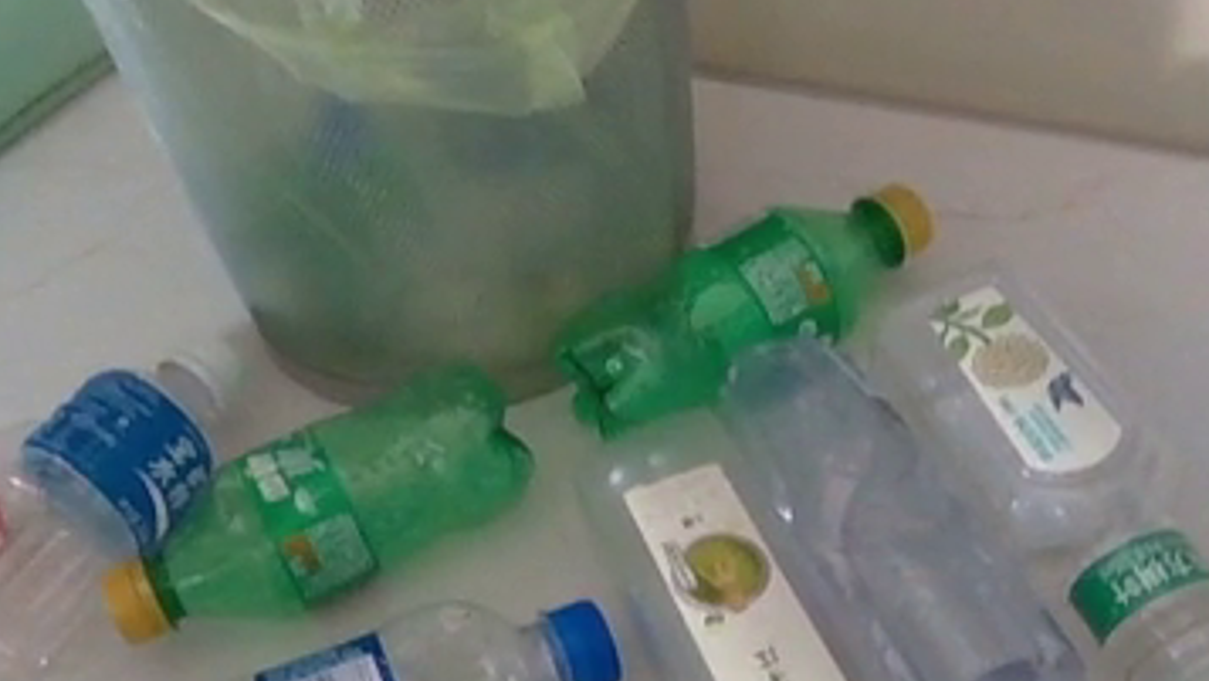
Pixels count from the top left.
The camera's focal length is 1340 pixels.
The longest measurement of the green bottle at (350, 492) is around 155 mm.
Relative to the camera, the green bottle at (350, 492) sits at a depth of 467 mm.
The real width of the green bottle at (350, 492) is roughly 59 mm.
